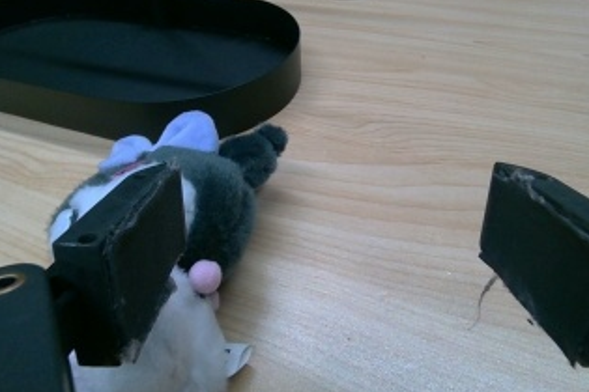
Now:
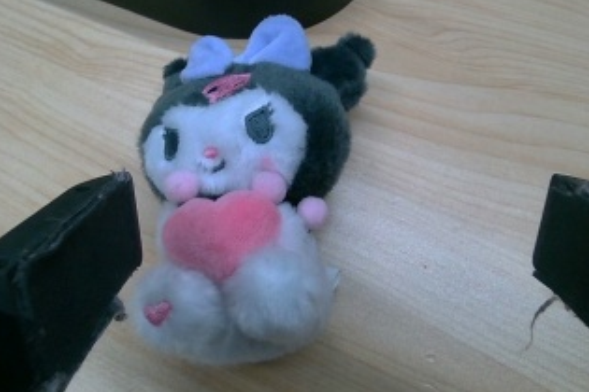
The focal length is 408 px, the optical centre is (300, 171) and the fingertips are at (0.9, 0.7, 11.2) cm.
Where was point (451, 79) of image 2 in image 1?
[375, 161]
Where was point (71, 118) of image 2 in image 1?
[10, 225]
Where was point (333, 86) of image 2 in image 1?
[237, 163]
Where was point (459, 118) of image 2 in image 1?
[383, 193]
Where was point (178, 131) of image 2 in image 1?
[79, 209]
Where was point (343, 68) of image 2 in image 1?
[249, 149]
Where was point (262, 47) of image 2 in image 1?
[172, 136]
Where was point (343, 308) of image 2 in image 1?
out of view
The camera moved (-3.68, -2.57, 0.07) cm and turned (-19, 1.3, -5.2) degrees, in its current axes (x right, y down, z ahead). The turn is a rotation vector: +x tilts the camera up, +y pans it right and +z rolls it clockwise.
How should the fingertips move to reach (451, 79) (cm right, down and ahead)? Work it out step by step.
Match in image 1: (375, 161)
Lens distortion: small
With the camera's turn undone = (375, 161) rotated by (19, -1.3, 5.2) degrees = (377, 27)
Shift in x = 377 − 451 = -74 px
Pixels from centre = 377 − 300 = 77 px
Depth = (focal length × move right − pixels from centre × move ahead) / shift = (408 × (-3.68) − 77 × 0.07) / (-74) = (-1501.44 − 5.39) / (-74) = -1506.83 / (-74) = 20.4 cm
Right of the camera = (x − centre x) × depth / focal length = (451 − 300) × 20.4 / 408 = 7.5 cm
Down from the camera = (y − centre y) × depth / focal length = (79 − 171) × 20.4 / 408 = -4.6 cm
Offset = (right, down, depth) − fingertips = (7.5, -4.6, 20.4) − (0.9, 0.7, 11.2) = (6.6, -5.3, 9.2) cm
Would the fingertips close on that exact spot? no
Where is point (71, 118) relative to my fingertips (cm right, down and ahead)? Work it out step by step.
Match in image 1: (10, 225)
Lens distortion: small
With the camera's turn undone = (10, 225) rotated by (19, -1.3, 5.2) degrees = (-9, 60)
Shift in x = -9 − 71 = -80 px
Pixels from centre = -9 − 300 = -309 px
Depth = (focal length × move right − pixels from centre × move ahead) / shift = (408 × (-3.68) − (-309) × 0.07) / (-80) = (-1501.44 − (-21.63)) / (-80) = -1479.81 / (-80) = 18.5 cm
Right of the camera = (x − centre x) × depth / focal length = (71 − 300) × 18.5 / 408 = -10.4 cm
Down from the camera = (y − centre y) × depth / focal length = (118 − 171) × 18.5 / 408 = -2.4 cm
Offset = (right, down, depth) − fingertips = (-10.4, -2.4, 18.5) − (0.9, 0.7, 11.2) = (-11.3, -3.1, 7.3) cm
Would the fingertips close on that exact spot? no
